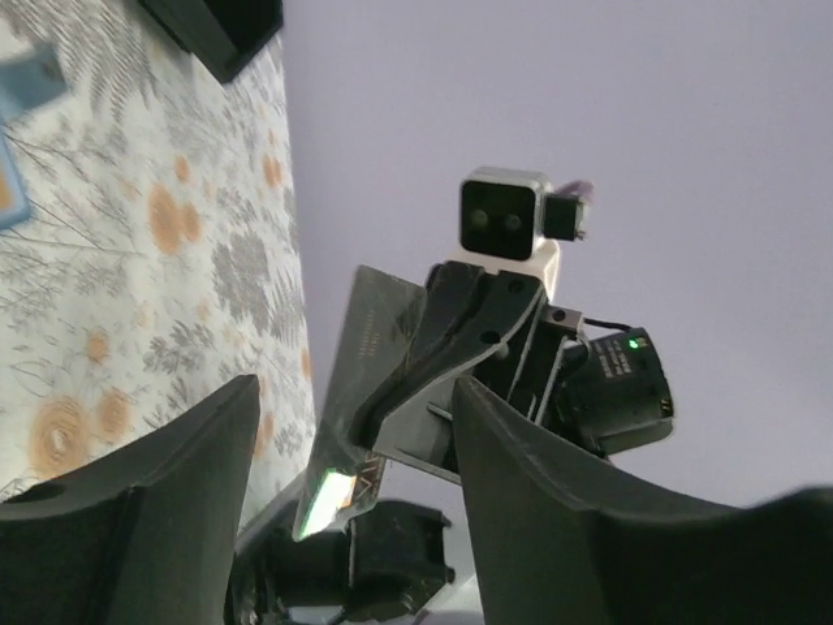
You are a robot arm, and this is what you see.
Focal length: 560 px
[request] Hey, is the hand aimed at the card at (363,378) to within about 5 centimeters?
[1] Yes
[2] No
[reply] 1
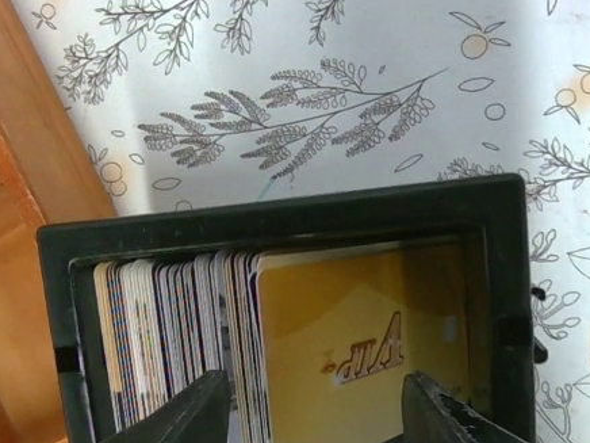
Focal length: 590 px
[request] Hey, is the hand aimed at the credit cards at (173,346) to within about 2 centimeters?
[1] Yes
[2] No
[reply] 2
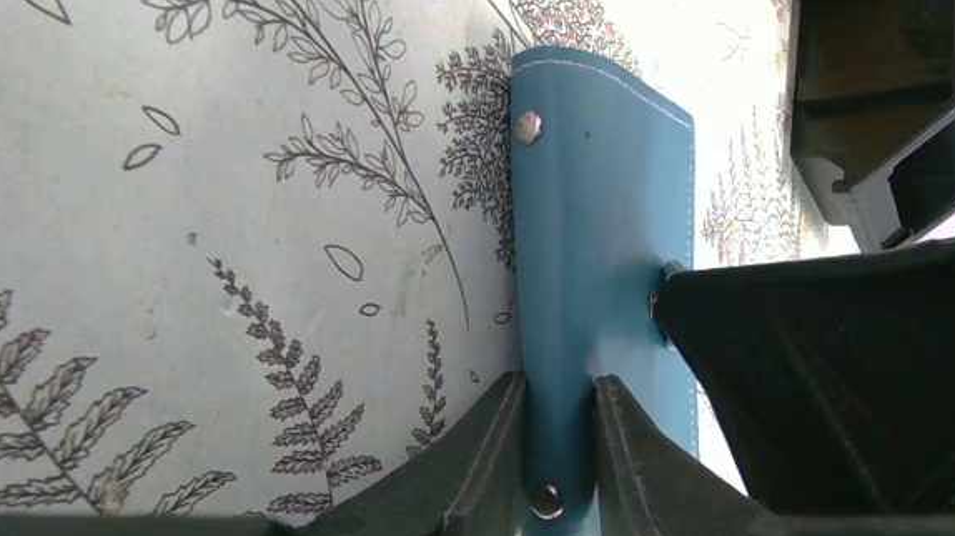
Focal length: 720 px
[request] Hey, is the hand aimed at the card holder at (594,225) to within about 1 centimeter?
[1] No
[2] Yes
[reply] 1
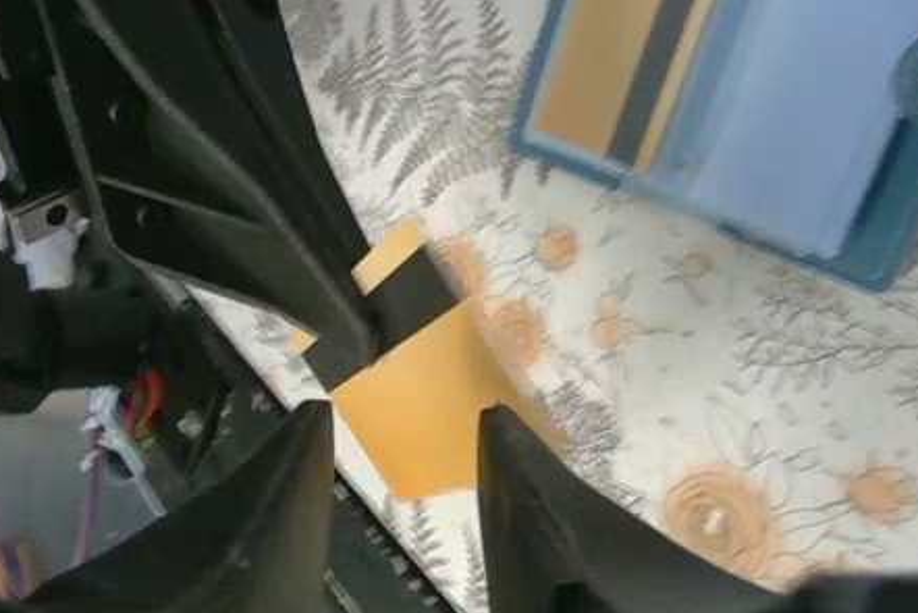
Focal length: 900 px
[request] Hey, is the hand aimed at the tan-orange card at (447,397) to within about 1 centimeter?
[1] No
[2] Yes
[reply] 1
